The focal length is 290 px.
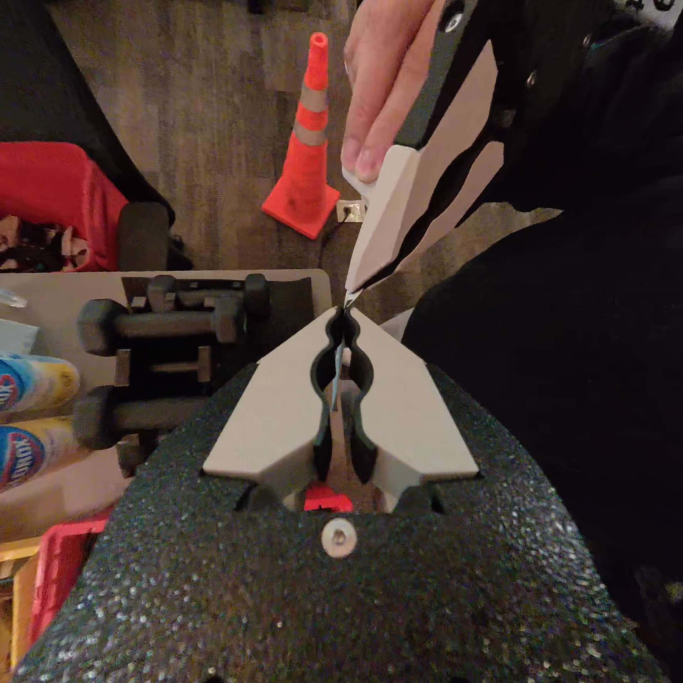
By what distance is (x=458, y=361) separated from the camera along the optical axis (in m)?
0.37

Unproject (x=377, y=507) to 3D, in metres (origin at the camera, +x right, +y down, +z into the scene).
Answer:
(0.167, 0.768, 1.327)

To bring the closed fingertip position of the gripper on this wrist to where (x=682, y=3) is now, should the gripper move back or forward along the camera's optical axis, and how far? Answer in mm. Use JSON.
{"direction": "back", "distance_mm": 50}

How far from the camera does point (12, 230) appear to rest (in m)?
0.75

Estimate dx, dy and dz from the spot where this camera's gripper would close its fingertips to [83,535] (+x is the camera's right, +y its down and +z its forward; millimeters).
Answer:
(-380, 300, 269)

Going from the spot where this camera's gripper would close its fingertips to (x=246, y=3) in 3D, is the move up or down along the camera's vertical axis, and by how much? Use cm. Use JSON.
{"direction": "up", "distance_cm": 180.2}

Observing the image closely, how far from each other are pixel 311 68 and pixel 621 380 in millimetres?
1049

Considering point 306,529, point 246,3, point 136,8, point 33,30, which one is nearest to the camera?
point 306,529

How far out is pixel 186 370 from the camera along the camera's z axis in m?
0.30

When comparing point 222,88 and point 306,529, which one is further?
point 222,88

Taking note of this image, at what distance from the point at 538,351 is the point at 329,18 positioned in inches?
90.81

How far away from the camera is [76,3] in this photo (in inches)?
53.32

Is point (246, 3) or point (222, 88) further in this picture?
point (246, 3)

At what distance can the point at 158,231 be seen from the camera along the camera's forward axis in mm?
617

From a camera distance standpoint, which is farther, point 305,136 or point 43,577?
point 305,136

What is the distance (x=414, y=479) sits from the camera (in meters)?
0.06

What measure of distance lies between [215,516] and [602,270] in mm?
339

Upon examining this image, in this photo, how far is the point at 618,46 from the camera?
0.23 m

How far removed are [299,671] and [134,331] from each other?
31.1cm

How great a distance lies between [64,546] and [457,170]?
618 millimetres

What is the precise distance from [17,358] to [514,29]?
1.968 ft

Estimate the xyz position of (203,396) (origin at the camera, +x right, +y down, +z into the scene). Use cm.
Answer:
(-13.8, 5.5, 28.7)

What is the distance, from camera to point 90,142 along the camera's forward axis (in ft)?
1.99

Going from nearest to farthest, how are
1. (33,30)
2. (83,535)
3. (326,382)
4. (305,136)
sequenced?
(326,382) → (83,535) → (33,30) → (305,136)

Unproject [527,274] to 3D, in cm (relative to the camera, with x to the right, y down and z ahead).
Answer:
(20.2, -7.2, 31.0)

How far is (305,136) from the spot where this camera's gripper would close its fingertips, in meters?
1.10

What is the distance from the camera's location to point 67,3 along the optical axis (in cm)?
134.5
